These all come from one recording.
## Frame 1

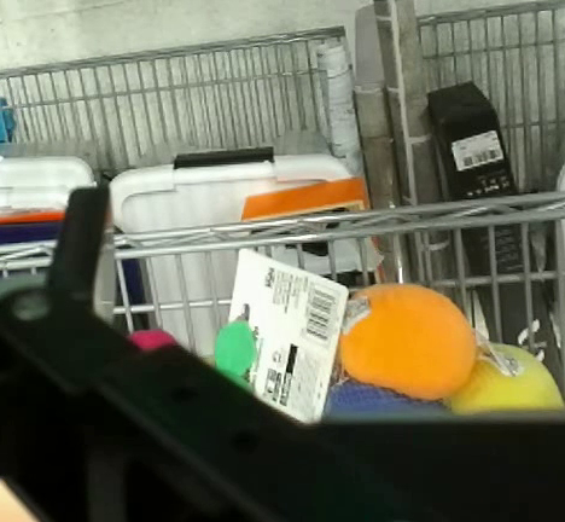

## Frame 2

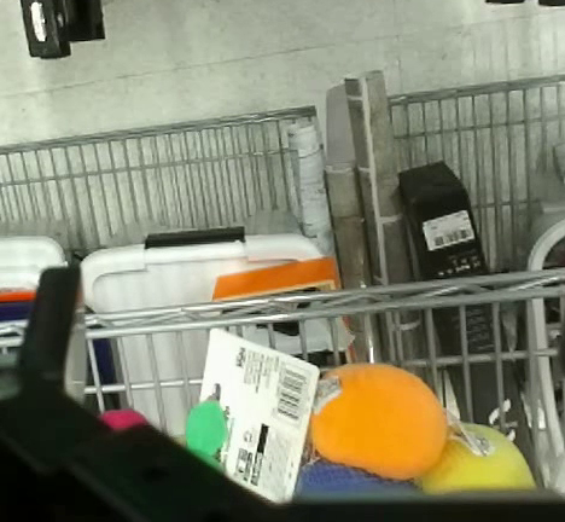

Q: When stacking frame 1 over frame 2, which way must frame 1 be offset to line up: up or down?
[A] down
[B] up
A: [A] down
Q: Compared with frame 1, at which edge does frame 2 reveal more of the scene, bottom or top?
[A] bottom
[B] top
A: [B] top
